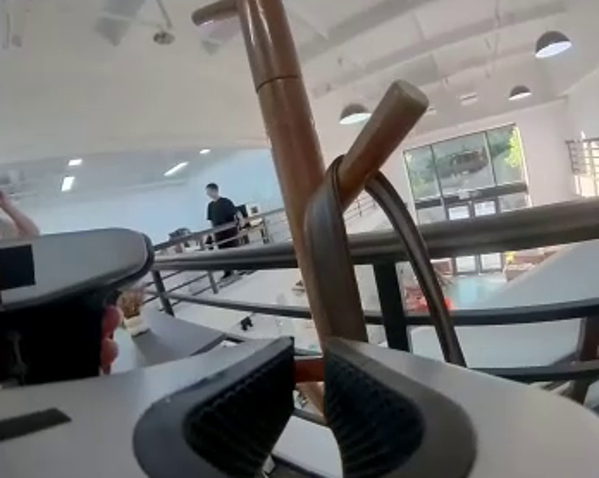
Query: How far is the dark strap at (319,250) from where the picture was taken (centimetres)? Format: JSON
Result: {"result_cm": 13.1}
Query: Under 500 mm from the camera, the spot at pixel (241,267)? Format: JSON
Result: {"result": false}
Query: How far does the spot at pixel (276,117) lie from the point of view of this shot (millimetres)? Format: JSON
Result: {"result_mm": 146}
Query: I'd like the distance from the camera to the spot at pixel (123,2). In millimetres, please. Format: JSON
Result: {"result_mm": 1774}
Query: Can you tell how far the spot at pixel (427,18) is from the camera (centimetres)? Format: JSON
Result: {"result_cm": 296.2}
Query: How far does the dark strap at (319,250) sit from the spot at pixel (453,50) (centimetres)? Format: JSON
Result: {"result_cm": 571.9}
